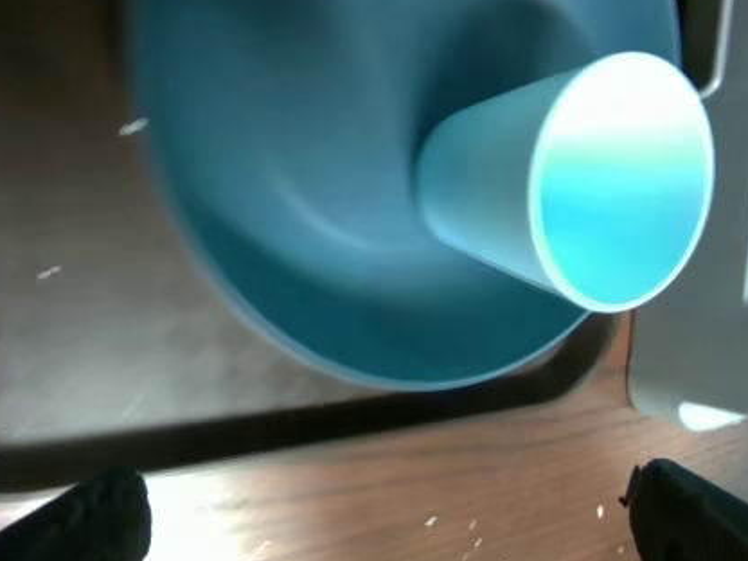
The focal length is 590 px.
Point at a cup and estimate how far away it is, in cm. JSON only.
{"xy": [567, 168], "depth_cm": 22.2}
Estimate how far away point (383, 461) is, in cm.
25.9
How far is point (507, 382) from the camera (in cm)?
27.5
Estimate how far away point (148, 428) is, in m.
0.207
